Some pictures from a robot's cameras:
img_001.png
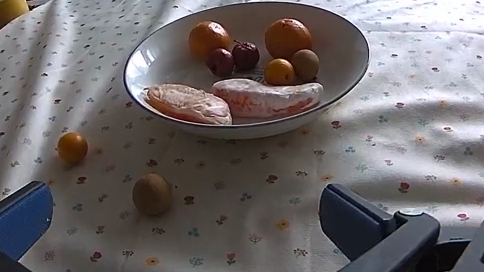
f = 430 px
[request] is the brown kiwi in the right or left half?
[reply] left
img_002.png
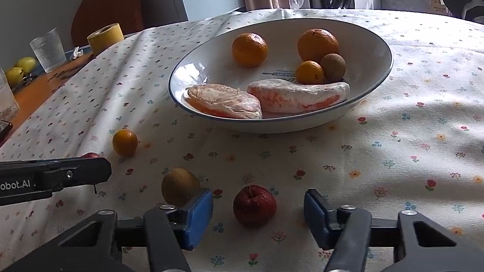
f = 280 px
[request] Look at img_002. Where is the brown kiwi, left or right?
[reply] right
